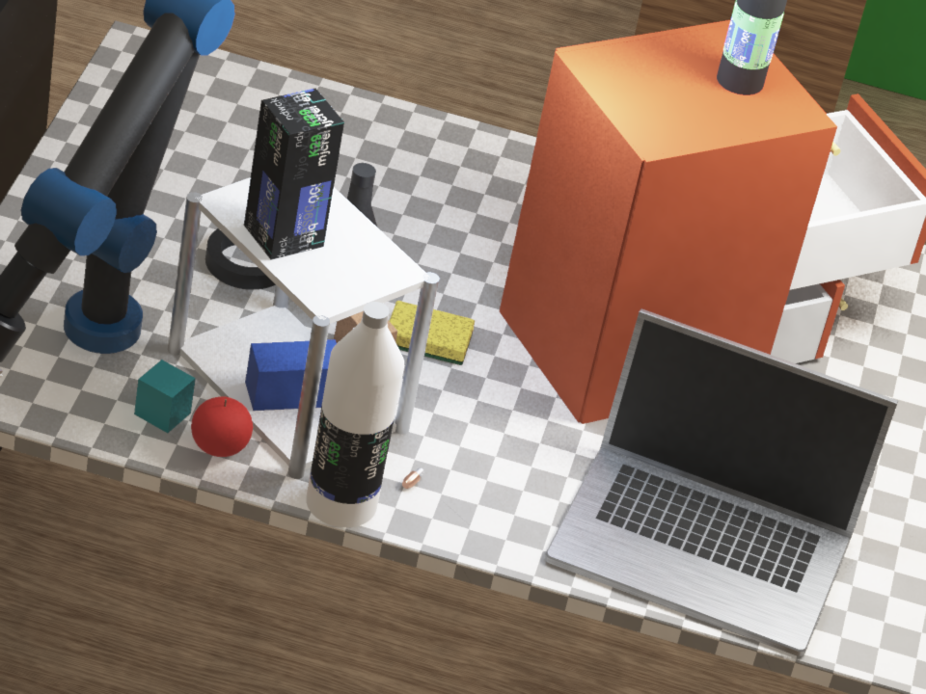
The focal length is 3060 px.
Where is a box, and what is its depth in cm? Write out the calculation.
Location: (293, 173)
Opposite edges: (282, 256), (305, 90)
Size in pixels = sqrt((305 - 282)^2 + (256 - 90)^2) = 168 px
Physical size ≈ 20.7 cm
Distance = focal length * physical size / size in pixels = 3060 * 20.7 / 168 = 377.0 cm
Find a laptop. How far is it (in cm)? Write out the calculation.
Location: (724, 483)
Opposite edges: (674, 609), (770, 354)
Size in pixels = sqrt((770 - 674)^2 + (609 - 354)^2) = 272 px
Physical size ≈ 33.6 cm
Distance = focal length * physical size / size in pixels = 3060 * 33.6 / 272 = 378.0 cm
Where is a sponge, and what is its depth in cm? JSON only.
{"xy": [442, 334], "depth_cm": 396.9}
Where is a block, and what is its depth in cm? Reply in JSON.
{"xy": [281, 374], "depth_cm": 379.2}
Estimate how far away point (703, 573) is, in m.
3.727
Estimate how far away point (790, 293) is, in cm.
408.5
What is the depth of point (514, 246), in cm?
398.7
